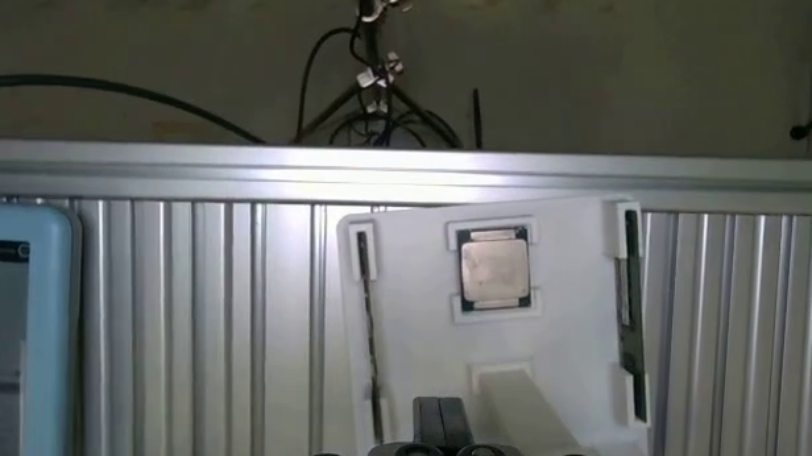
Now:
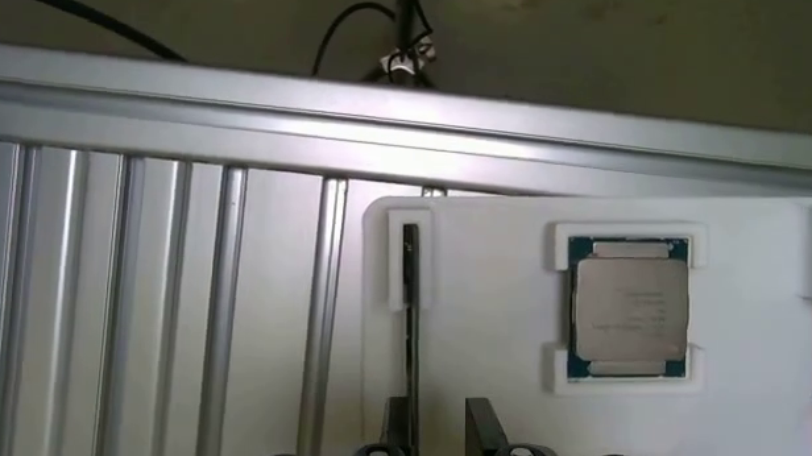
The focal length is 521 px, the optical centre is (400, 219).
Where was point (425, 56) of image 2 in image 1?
[394, 70]
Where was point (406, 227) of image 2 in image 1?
[359, 233]
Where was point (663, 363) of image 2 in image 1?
[517, 299]
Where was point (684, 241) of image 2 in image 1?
[525, 228]
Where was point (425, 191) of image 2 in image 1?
[373, 208]
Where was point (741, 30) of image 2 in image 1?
[686, 9]
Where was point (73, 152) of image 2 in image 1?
[161, 203]
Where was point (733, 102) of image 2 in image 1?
[682, 75]
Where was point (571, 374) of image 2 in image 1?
[464, 310]
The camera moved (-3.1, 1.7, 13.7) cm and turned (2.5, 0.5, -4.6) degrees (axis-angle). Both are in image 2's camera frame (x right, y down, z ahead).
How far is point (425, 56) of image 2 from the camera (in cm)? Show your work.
Match in image 1: (394, 70)
Lens distortion: small
With the camera's turn undone = (394, 70) rotated by (-2.5, -0.5, 4.6) degrees = (400, 94)
Parallax in y = 94 - 56 = 38 px
Pixels from centre = 94 - 219 = -125 px
Depth = (focal length · move down - pixels from centre · move ahead) / parallax = (521 · 1.7 - (-125) · 13.7) / 38 = (885.7 - (-1712.5)) / 38 = 2598.2 / 38 = 68.4 cm
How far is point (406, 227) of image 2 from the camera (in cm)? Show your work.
Match in image 1: (359, 233)
Lens distortion: small
With the camera's turn undone = (359, 233) rotated by (-2.5, -0.5, 4.6) degrees = (352, 252)
Parallax in x = 352 - 406 = -54 px
Pixels from centre = 352 - 400 = -48 px
Depth = (focal length · move right - pixels from centre · move ahead) / parallax = (521 · (-3.1) - (-48) · 13.7) / (-54) = (-1615.1 - (-657.6)) / (-54) = -957.5 / (-54) = 17.7 cm
